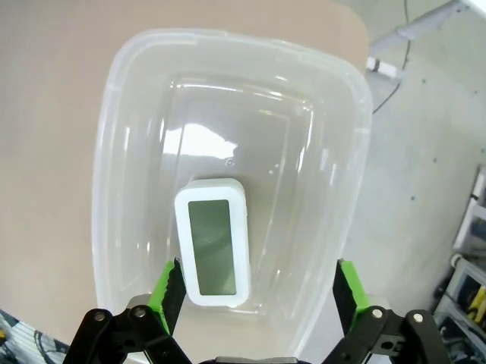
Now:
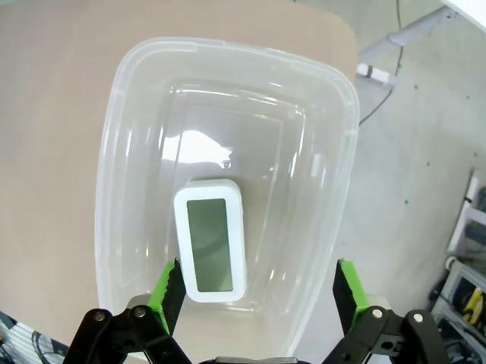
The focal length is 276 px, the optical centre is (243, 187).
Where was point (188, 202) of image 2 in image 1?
[190, 203]
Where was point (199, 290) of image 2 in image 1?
[201, 293]
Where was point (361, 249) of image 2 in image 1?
[367, 246]
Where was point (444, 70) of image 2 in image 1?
[452, 65]
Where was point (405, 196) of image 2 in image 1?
[412, 192]
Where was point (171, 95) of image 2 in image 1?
[172, 90]
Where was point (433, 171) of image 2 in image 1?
[440, 167]
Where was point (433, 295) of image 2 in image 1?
[438, 293]
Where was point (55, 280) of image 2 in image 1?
[55, 279]
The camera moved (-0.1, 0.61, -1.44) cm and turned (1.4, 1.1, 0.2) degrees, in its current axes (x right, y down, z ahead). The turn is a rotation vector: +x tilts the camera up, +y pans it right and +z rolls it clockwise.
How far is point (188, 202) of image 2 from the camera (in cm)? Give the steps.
Match in image 1: (190, 203)
Lens distortion: small
Corrected for the turn = (190, 203) rotated by (-1.4, -1.1, -0.2) degrees = (184, 210)
Disparity in y = 210 - 202 = 8 px, too small to triangulate
Depth by eye ≈ 27.0 cm
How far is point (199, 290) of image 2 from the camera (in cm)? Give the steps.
Match in image 1: (201, 293)
Lens distortion: too large to triangulate
Depth by eye ≈ 28.7 cm
